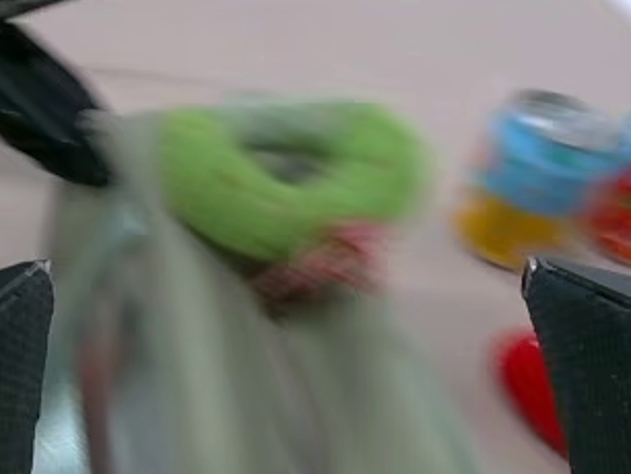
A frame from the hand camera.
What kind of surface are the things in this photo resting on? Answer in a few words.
A plain, pale pinkish-beige surface

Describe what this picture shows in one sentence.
A blurry close-up shows a green ring-shaped object on greyish-green material, with a blue and yellow can and some red objects to the right on a pale surface, and dark gripper parts at the edges.

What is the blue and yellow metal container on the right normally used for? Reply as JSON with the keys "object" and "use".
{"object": "can", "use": "holding a drink"}

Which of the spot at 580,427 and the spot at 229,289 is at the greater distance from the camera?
The spot at 229,289.

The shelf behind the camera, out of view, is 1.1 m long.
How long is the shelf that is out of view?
The shelf is 1.1 m long.

